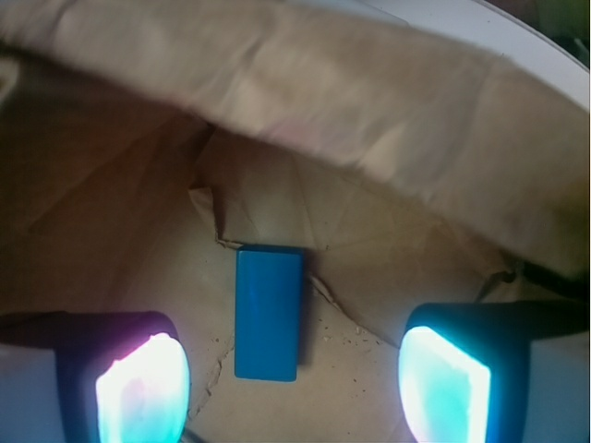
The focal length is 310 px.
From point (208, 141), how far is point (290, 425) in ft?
0.523

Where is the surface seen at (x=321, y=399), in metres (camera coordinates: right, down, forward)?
(0.021, 0.089, 0.152)

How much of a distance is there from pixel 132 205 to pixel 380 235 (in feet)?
0.430

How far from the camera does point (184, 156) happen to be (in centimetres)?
16.6

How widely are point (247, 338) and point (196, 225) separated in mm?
65

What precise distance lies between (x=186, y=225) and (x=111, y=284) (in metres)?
0.056

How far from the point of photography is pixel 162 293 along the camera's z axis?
0.555ft

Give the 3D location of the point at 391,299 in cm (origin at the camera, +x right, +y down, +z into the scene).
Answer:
(5.5, 3.7, 15.0)

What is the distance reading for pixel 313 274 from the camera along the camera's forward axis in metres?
0.159

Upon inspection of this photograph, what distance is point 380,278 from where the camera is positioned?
15.2 centimetres

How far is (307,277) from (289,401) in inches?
2.57

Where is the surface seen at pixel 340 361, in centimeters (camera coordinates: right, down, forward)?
(3.0, 6.9, 15.2)

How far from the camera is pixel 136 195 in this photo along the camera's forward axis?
160mm

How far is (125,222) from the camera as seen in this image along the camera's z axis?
0.162m

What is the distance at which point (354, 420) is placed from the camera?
0.485ft

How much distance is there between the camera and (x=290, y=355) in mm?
144

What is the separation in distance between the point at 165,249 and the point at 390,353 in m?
0.130

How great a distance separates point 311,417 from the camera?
0.500ft
